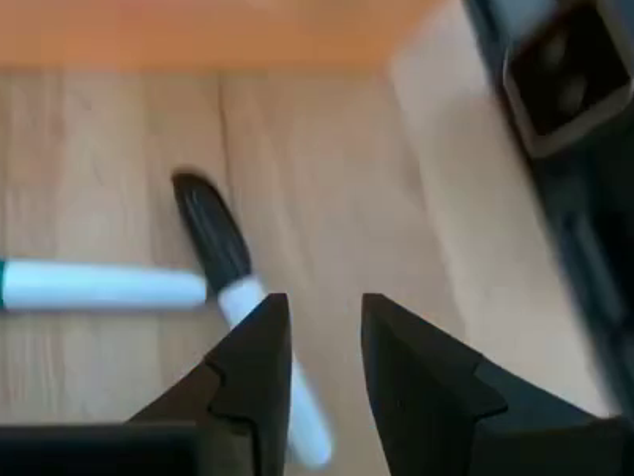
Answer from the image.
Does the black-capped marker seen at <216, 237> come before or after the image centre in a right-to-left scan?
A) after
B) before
A
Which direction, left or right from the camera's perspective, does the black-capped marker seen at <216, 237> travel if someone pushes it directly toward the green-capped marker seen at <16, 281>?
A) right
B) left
B
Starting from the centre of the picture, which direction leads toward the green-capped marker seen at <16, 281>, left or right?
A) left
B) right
A
